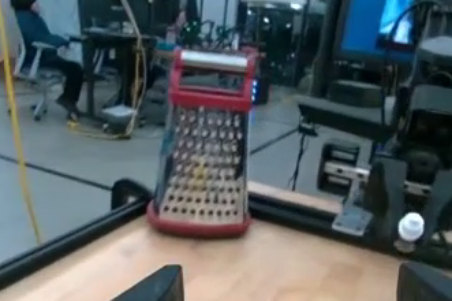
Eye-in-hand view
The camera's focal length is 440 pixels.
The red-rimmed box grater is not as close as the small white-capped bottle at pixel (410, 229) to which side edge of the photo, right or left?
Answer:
right
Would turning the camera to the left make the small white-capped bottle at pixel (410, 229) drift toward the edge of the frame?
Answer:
yes
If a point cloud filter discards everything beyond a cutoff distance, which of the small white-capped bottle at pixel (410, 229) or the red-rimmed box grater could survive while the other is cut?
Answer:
the small white-capped bottle
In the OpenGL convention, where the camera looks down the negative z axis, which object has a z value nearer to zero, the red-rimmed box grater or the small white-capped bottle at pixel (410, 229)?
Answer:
the small white-capped bottle
